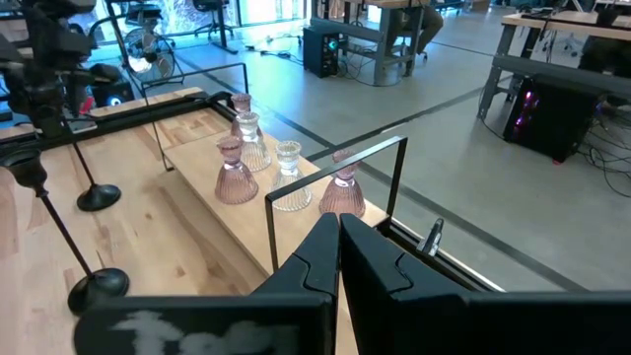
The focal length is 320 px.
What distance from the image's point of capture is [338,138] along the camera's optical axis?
2.710m

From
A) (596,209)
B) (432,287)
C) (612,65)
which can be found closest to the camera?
(432,287)

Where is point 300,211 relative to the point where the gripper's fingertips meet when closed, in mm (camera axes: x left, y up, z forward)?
(28, -32, 366)

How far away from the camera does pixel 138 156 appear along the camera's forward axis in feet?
2.253

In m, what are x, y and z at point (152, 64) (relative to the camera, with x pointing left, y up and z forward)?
(1.748, 1.228, 3.488)

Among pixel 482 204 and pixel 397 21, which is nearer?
pixel 482 204

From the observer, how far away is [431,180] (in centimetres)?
220.5

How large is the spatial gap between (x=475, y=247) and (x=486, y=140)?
133.6cm

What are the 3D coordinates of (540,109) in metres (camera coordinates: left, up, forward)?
(-1.743, 0.510, 2.422)

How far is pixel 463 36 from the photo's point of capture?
4889 mm

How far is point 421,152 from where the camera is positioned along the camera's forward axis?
99.14 inches

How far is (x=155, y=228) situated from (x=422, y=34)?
14.062 ft

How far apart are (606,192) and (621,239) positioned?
18.66 inches

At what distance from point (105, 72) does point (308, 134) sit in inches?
86.05

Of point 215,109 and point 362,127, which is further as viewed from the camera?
point 362,127

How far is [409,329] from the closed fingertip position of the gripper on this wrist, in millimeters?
56

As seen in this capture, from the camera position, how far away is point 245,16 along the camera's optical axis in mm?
5307

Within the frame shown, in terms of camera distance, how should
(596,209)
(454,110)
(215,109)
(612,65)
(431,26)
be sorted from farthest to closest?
(431,26) → (454,110) → (612,65) → (596,209) → (215,109)

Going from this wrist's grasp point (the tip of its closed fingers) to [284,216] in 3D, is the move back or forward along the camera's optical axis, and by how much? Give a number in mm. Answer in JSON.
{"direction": "forward", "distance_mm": 357}

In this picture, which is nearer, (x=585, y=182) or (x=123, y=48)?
(x=585, y=182)

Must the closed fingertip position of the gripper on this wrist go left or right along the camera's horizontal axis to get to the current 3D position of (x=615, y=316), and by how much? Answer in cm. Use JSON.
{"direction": "right", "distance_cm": 2.3}

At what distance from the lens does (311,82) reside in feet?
12.470

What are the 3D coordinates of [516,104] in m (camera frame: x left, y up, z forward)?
(-1.639, 0.585, 2.558)

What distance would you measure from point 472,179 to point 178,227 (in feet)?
7.112

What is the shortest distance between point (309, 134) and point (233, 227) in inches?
92.25

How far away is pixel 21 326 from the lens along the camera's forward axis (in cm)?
37.2

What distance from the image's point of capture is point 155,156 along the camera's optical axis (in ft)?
2.255
